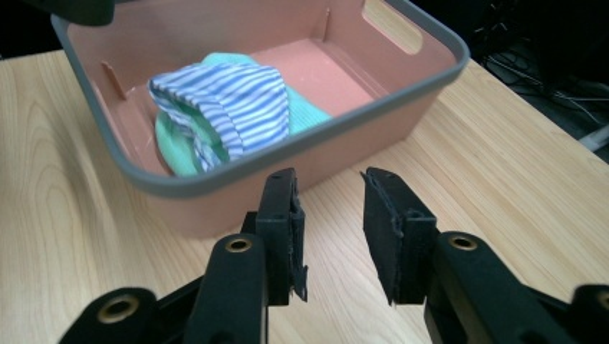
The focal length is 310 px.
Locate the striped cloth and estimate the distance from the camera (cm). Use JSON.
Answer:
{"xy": [223, 99], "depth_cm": 24.5}

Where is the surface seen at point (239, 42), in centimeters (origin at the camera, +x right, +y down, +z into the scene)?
(-6.8, -13.7, 32.9)

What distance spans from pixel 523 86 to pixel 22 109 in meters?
1.884

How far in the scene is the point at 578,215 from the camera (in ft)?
0.930

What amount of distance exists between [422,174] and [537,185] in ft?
0.384

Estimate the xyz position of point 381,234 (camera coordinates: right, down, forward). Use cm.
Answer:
(2.1, 1.7, 8.4)

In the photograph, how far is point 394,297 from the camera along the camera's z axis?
0.078m

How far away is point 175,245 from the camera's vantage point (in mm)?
221

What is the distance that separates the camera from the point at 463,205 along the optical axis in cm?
27.2

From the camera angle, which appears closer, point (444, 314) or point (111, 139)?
point (444, 314)

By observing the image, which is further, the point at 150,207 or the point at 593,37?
the point at 593,37

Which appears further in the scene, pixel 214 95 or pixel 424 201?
pixel 424 201

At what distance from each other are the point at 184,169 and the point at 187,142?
0.97 inches

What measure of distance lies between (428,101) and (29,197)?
0.318 meters

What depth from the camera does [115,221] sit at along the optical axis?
0.227m

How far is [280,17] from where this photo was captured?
33.6 centimetres

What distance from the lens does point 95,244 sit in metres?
0.216

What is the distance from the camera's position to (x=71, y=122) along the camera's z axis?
0.893 feet
